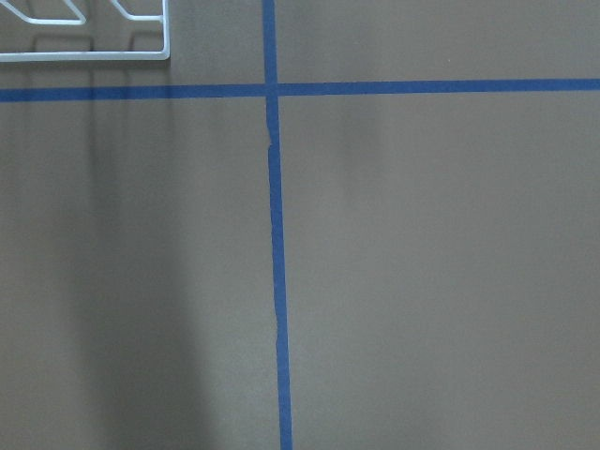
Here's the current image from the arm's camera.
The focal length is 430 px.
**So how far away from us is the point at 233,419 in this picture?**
About 35.9 cm from the camera.

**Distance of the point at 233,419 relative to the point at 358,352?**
Roughly 11.7 cm.

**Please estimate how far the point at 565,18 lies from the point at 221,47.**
My estimate is 29.1 cm.

